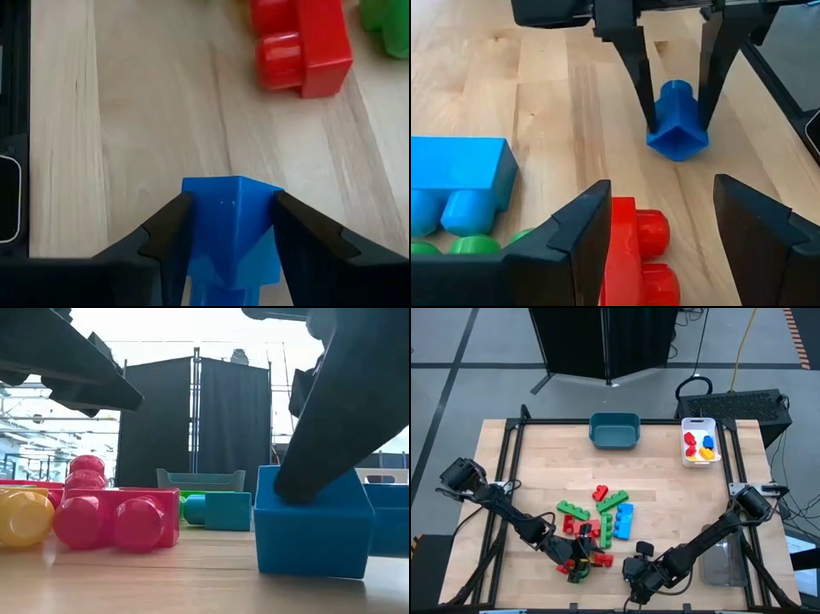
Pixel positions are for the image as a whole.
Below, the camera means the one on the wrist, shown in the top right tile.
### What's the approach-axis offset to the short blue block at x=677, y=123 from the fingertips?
About 95 mm, forward only.

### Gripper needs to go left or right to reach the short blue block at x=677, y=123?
The answer is right.

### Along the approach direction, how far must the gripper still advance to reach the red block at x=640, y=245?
33 mm or so.

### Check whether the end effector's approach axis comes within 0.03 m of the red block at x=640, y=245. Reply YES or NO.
NO

